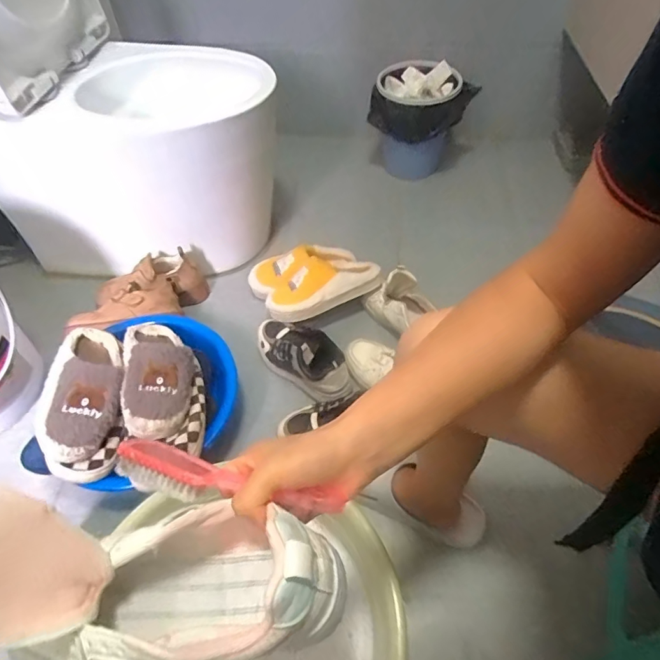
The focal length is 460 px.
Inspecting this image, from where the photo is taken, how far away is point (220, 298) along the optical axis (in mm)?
1076

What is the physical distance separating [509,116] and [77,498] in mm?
1371

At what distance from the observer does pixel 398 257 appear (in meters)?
1.288

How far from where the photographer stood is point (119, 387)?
0.739 m

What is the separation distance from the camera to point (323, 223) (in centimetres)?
123.1

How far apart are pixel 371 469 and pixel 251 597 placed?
0.129 meters

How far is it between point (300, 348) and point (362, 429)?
0.549 metres

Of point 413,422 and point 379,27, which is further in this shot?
point 379,27

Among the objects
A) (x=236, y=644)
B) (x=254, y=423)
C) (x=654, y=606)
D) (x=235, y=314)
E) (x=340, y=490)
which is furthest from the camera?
(x=235, y=314)

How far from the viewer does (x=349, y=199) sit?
1254 millimetres

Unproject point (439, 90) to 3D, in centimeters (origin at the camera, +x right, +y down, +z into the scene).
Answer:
(27.0, -59.0, 113.8)

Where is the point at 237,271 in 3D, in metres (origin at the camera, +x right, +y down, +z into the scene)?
(-0.222, -0.142, 1.117)

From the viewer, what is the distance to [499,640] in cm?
63.2

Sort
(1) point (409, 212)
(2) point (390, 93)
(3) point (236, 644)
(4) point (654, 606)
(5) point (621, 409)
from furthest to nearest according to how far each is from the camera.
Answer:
(1) point (409, 212), (2) point (390, 93), (4) point (654, 606), (5) point (621, 409), (3) point (236, 644)

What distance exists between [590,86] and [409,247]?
0.621 meters

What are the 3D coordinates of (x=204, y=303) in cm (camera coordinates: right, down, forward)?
(-28.9, -6.1, 106.4)

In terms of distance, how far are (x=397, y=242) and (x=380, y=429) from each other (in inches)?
39.62

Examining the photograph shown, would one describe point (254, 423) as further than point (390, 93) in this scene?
No

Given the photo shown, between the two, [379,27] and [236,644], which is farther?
[379,27]

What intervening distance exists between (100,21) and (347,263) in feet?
2.363

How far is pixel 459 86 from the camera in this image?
1.127m

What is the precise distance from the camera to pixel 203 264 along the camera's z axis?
1.088m

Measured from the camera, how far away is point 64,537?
1.021 ft
